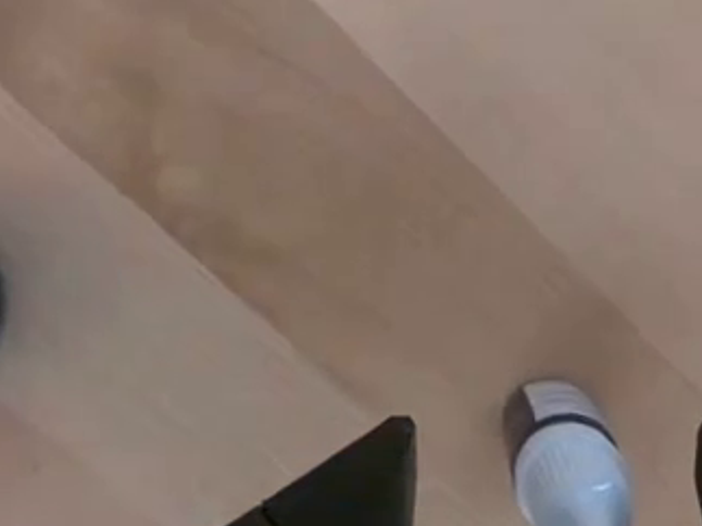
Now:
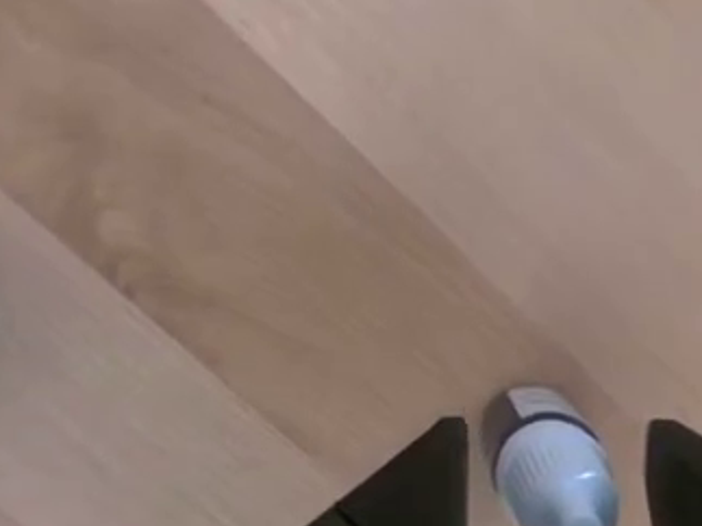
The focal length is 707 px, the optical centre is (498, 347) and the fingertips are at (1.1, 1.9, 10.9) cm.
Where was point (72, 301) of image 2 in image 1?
[137, 256]
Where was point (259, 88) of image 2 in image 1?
[317, 39]
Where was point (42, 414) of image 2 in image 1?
[112, 364]
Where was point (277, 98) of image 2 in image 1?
[334, 50]
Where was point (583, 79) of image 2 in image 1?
[639, 32]
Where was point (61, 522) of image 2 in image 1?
[130, 468]
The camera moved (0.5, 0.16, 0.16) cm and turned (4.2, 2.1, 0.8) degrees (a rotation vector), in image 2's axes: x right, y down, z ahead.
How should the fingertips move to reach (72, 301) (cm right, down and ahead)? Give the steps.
Same point in image 1: (137, 256)
Lens distortion: small
Without the rotation = (137, 256) rotated by (-4.2, -2.1, -0.8) degrees = (105, 312)
Shift in x = 105 - 72 = 33 px
Pixels from centre = 105 - 498 = -393 px
Depth = (focal length × move right - pixels from centre × move ahead) / shift = (707 × 0.5 - (-393) × 0.16) / 33 = (353.5 - (-62.88)) / 33 = 416.38 / 33 = 12.6 cm
Right of the camera = (x - centre x) × depth / focal length = (72 - 498) × 12.6 / 707 = -7.6 cm
Down from the camera = (y - centre y) × depth / focal length = (301 - 347) × 12.6 / 707 = -0.8 cm
From the fingertips = (right, down, depth) - fingertips = (-7.6, -0.8, 12.6) - (1.1, 1.9, 10.9) = (-8.7, -2.7, 1.7) cm
Between the fingers? no
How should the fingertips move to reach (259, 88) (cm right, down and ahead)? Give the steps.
Same point in image 1: (317, 39)
Lens distortion: small
Without the rotation = (317, 39) rotated by (-4.2, -2.1, -0.8) degrees = (291, 99)
Shift in x = 291 - 259 = 32 px
Pixels from centre = 291 - 498 = -207 px
Depth = (focal length × move right - pixels from centre × move ahead) / shift = (707 × 0.5 - (-207) × 0.16) / 32 = (353.5 - (-33.12)) / 32 = 386.62 / 32 = 12.1 cm
Right of the camera = (x - centre x) × depth / focal length = (259 - 498) × 12.1 / 707 = -4.1 cm
Down from the camera = (y - centre y) × depth / focal length = (88 - 347) × 12.1 / 707 = -4.4 cm
From the fingertips = (right, down, depth) - fingertips = (-4.1, -4.4, 12.1) - (1.1, 1.9, 10.9) = (-5.2, -6.3, 1.2) cm
Between the fingers? no
